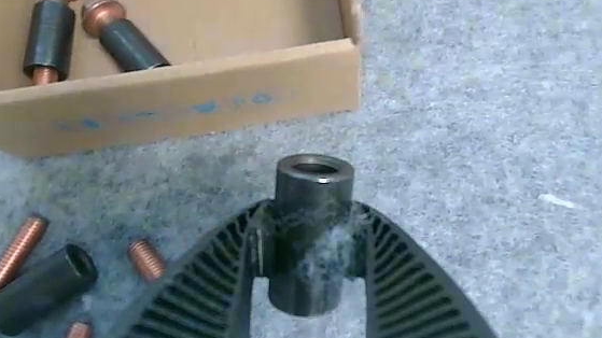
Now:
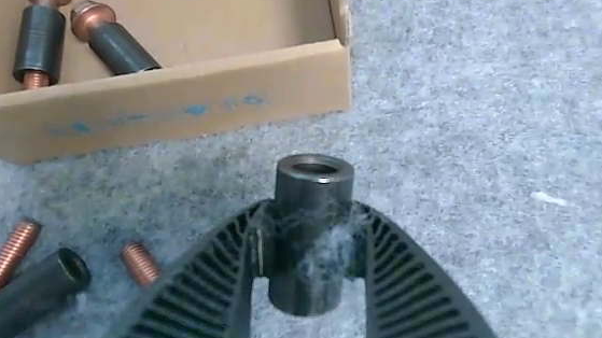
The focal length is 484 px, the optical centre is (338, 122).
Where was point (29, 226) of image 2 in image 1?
[37, 221]
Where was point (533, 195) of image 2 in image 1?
[541, 197]
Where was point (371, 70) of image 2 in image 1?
[380, 70]
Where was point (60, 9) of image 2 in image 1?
[71, 4]
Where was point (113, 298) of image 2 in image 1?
[119, 295]
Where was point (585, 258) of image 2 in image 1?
[592, 261]
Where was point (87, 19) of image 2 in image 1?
[98, 15]
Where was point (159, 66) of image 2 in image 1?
[169, 63]
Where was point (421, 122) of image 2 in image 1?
[429, 122]
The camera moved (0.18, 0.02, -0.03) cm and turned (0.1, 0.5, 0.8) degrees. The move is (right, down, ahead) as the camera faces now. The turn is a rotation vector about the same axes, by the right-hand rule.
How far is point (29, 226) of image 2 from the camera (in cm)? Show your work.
Same point in image 1: (37, 221)
Lens distortion: small
With the camera's turn undone = (37, 221) rotated by (-0.1, -0.5, -0.8) degrees = (32, 227)
Shift in x = 32 − 29 = 3 px, too small to triangulate
Depth by eye ≈ 19.9 cm
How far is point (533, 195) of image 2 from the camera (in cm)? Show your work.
Same point in image 1: (541, 197)
Lens distortion: small
With the camera's turn undone = (541, 197) rotated by (-0.1, -0.5, -0.8) degrees = (537, 195)
Shift in x = 537 − 533 = 4 px, too small to triangulate
Depth by eye ≈ 19.2 cm
